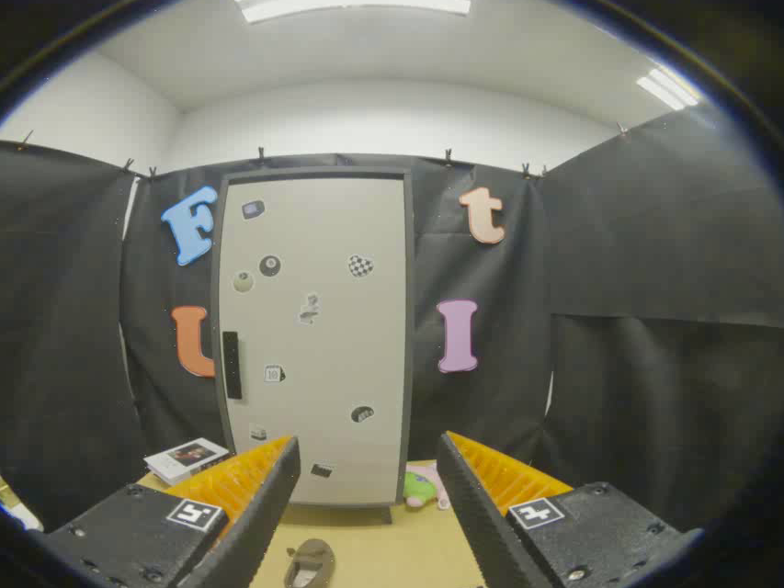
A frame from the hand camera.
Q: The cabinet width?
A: Approximately 14.5 inches.
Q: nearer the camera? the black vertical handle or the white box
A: The black vertical handle.
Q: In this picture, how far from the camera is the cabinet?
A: Approximately 22.1 inches.
